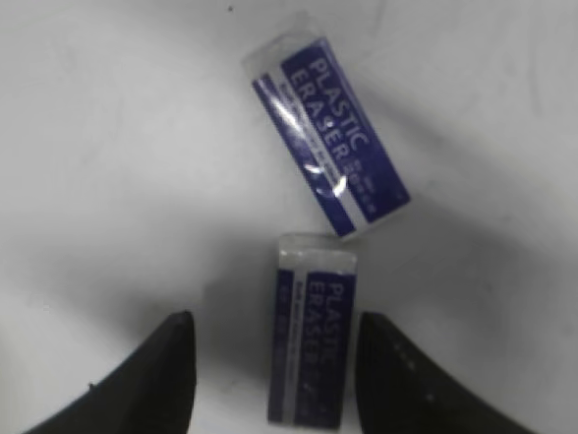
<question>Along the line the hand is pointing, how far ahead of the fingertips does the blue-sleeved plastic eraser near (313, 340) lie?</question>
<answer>0.5 cm</answer>
